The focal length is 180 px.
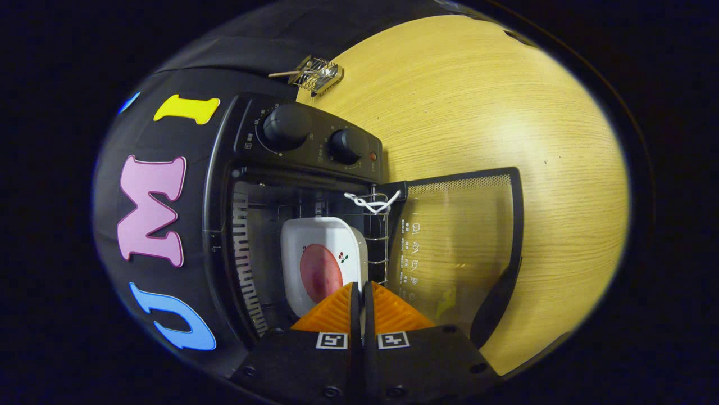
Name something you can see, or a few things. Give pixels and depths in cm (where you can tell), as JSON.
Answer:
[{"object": "small indicator light", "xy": [372, 157], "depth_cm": 18.2}, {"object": "white cord", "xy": [370, 201]}, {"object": "dark cloth wall", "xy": [168, 225]}, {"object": "wire rack", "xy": [378, 236]}, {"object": "light wood-grain bench", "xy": [505, 113]}, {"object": "dark handle", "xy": [497, 301]}]

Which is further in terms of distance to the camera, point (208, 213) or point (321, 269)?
point (321, 269)

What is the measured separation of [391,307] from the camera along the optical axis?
0.335ft

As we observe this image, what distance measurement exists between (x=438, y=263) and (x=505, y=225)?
90 millimetres

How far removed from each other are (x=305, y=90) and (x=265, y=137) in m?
0.455

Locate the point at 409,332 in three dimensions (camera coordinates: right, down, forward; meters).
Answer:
(0.021, 0.064, 0.065)

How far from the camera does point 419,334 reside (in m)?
0.061

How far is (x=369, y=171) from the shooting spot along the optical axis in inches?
7.08

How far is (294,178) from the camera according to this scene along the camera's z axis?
130 millimetres

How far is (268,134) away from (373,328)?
148 mm

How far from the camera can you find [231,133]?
8.9 centimetres

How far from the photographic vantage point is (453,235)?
0.597 ft

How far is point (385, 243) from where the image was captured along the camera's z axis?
18.4 centimetres

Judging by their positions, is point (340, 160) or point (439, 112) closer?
point (340, 160)

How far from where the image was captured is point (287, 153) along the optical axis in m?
0.118

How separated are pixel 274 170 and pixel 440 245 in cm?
18.3

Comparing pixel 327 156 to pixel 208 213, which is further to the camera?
pixel 327 156

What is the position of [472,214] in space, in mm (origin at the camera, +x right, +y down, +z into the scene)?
(112, 5, 168)
